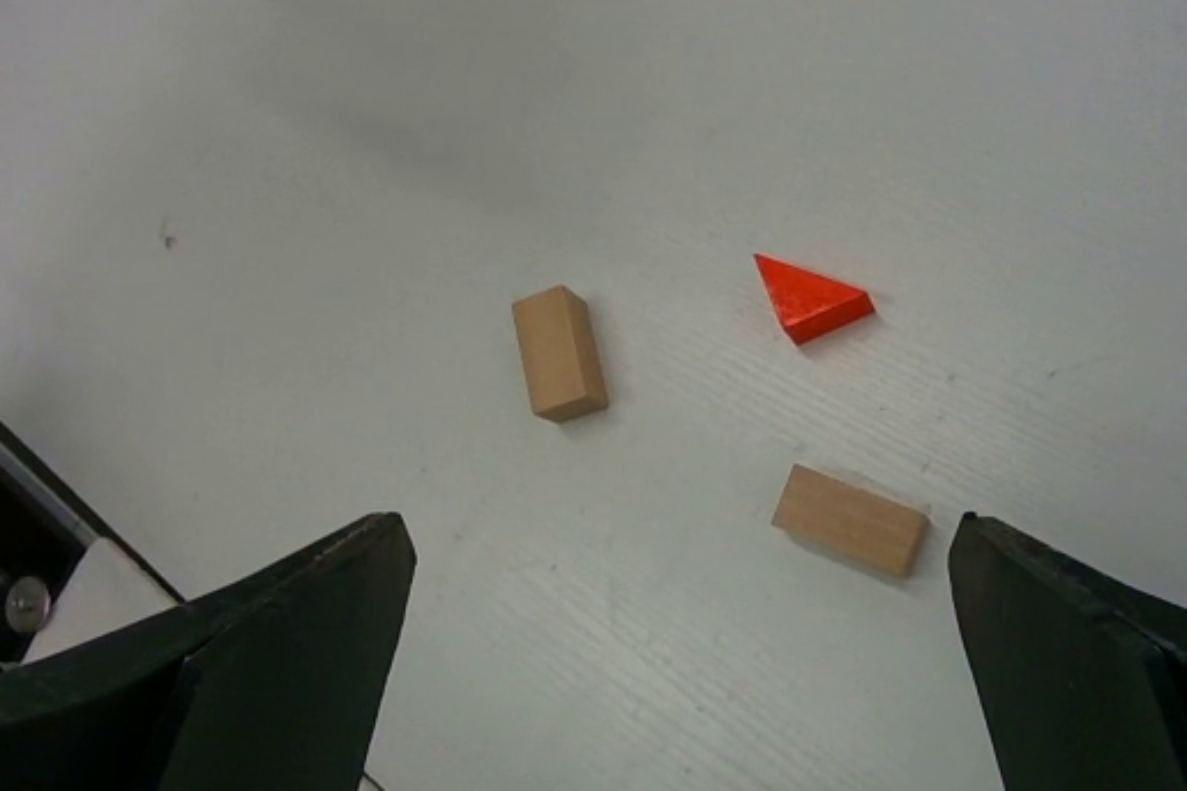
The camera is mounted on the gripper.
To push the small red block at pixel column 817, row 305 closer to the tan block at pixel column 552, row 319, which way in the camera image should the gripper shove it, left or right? left
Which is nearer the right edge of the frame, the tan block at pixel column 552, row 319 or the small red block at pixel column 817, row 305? the small red block
